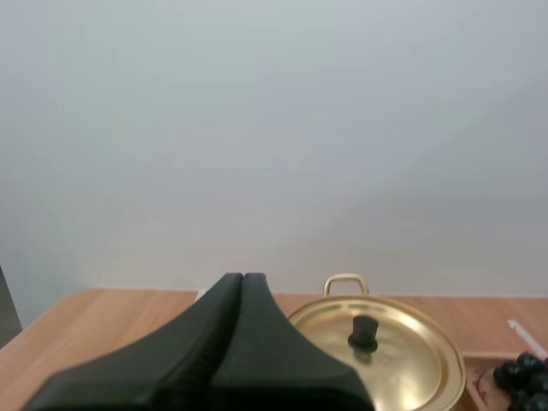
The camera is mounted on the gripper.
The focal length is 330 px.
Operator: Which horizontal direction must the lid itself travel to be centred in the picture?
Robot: Left
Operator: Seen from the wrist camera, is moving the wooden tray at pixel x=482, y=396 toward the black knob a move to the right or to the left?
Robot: Left
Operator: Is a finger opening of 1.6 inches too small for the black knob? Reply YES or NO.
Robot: NO
